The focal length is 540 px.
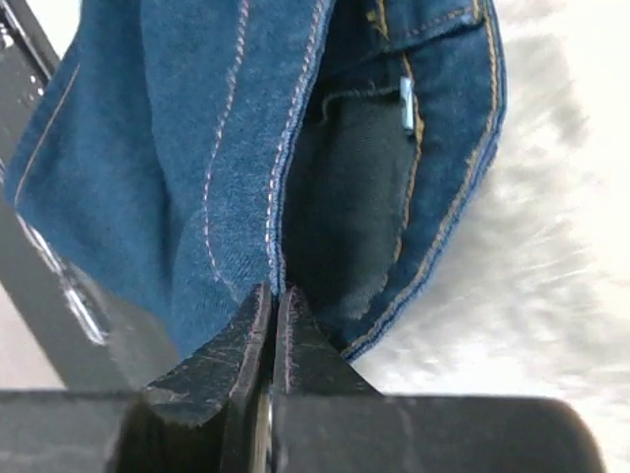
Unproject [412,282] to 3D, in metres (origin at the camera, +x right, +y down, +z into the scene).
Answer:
(0.034, 0.016, 0.190)

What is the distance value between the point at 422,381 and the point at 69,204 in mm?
253

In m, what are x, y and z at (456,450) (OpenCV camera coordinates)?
(0.008, 0.013, 0.032)

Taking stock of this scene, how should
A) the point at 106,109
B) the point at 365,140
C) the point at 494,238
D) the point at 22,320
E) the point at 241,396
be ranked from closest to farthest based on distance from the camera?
the point at 241,396
the point at 365,140
the point at 106,109
the point at 494,238
the point at 22,320

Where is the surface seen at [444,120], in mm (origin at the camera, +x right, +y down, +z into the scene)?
(48, -44, 201)

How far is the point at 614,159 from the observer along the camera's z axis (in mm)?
306

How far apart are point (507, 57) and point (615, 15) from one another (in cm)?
5.9

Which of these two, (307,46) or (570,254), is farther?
(570,254)

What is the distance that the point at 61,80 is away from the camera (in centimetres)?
33.9

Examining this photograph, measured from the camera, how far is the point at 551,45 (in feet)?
0.998

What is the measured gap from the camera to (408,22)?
0.203 m

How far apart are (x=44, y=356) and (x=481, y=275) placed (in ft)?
1.077

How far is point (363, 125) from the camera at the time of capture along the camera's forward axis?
0.230m

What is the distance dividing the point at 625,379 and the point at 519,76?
0.190 metres

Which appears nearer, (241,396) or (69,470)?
(69,470)

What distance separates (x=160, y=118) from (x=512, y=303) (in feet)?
0.763

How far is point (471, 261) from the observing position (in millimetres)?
331

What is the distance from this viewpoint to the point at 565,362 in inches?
12.90

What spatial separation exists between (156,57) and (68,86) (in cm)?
15.2

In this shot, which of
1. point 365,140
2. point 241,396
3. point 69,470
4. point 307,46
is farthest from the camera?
point 365,140

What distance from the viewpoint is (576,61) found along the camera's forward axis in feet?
0.993

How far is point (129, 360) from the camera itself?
0.388 meters

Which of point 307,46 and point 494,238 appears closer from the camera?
point 307,46
